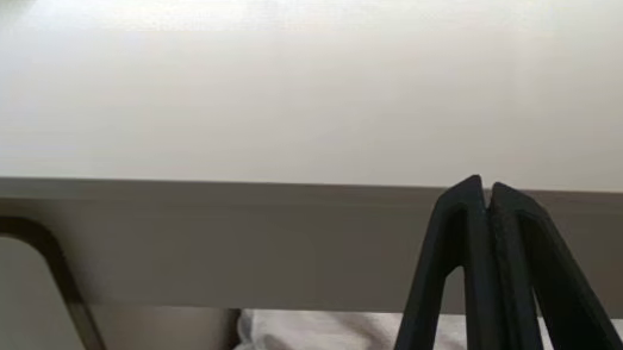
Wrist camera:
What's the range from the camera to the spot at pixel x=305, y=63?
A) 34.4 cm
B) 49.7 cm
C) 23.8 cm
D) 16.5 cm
B
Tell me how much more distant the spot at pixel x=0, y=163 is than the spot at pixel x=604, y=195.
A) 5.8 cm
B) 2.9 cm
A
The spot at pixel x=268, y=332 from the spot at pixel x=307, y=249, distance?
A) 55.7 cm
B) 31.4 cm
B
